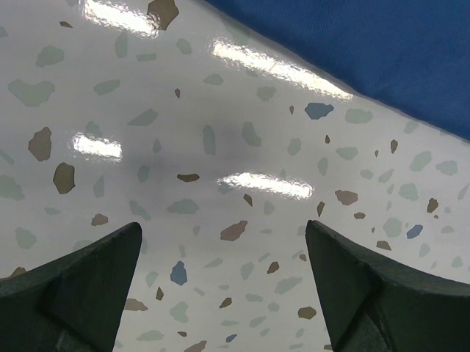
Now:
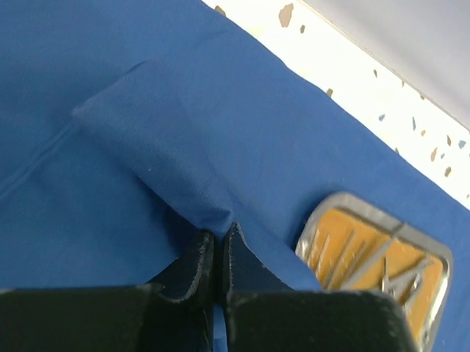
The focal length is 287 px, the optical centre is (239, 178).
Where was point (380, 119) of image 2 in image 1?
out of view
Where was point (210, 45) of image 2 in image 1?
out of view
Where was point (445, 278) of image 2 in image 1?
out of view
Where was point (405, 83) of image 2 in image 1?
out of view
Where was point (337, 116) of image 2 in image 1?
out of view
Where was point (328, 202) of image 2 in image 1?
out of view
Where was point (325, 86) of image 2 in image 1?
out of view
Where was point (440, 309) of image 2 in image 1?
out of view
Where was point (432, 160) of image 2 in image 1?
out of view
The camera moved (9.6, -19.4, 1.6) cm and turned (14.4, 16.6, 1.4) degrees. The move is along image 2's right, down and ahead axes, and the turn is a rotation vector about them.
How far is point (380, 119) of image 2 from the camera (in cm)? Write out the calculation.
Same point in image 1: out of view, so can't triangulate
Depth by eye ≈ 27.2 cm
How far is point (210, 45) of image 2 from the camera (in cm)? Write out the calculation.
Same point in image 1: out of view, so can't triangulate
Depth by eye ≈ 18.3 cm
